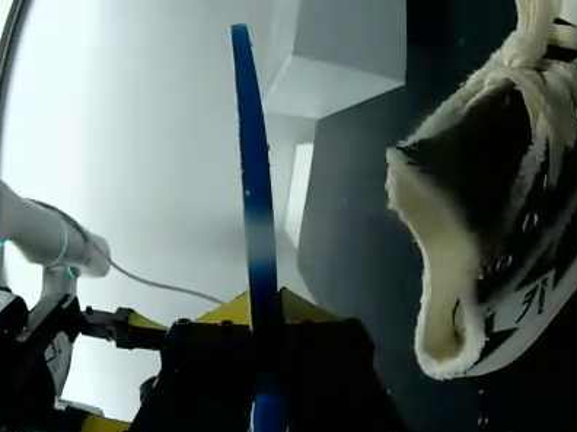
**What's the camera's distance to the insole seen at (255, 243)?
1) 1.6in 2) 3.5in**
2)

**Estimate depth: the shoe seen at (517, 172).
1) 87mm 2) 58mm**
1)

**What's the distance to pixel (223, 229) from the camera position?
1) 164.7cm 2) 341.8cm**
1)

